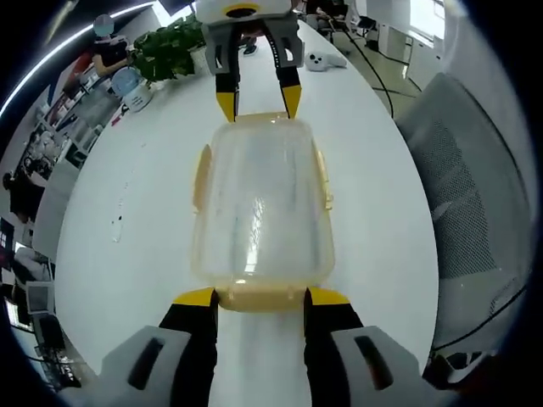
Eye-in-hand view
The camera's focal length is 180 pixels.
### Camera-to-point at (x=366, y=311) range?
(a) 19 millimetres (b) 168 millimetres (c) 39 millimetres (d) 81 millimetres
(b)

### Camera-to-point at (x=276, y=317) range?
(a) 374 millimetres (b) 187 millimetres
(b)

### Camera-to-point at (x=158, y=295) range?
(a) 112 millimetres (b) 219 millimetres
(b)

